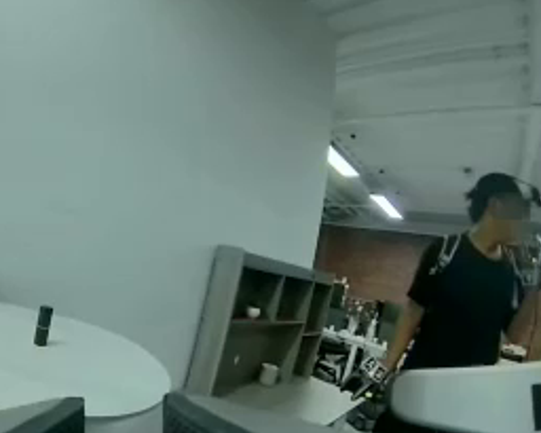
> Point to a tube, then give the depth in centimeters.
<43, 328>, 42 centimeters
